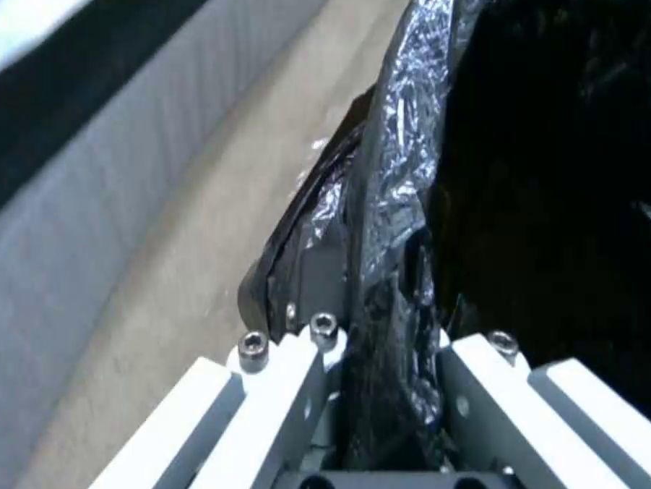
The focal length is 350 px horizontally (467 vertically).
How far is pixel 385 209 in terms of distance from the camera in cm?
9.5

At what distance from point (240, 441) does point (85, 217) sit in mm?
406

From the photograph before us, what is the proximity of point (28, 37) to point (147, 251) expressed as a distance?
1.007 feet

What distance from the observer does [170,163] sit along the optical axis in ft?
1.767

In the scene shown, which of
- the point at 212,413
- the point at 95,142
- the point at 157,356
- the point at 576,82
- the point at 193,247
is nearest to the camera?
the point at 212,413

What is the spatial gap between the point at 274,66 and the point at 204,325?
0.471 meters

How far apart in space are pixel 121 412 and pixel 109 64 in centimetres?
30.8

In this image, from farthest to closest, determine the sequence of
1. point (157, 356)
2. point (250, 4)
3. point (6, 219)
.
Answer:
point (250, 4)
point (157, 356)
point (6, 219)

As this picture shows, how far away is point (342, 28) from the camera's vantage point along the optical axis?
865 mm

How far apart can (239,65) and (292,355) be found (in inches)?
25.64

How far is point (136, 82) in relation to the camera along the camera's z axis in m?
0.425

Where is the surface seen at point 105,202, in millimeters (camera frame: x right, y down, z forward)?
(-260, -37, 411)

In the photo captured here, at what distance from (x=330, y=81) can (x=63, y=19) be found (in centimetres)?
54.5

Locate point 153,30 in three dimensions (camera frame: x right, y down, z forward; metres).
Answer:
(-0.212, -0.198, 0.427)

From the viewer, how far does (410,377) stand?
0.276ft

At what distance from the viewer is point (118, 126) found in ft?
1.348

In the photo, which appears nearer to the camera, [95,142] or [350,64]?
[95,142]

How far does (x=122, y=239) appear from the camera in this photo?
45.3cm

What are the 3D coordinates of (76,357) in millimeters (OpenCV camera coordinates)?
(-289, 99, 402)

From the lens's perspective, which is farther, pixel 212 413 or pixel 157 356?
pixel 157 356

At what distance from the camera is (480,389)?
7.7cm

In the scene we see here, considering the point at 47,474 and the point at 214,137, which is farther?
the point at 214,137

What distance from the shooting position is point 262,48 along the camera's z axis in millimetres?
712
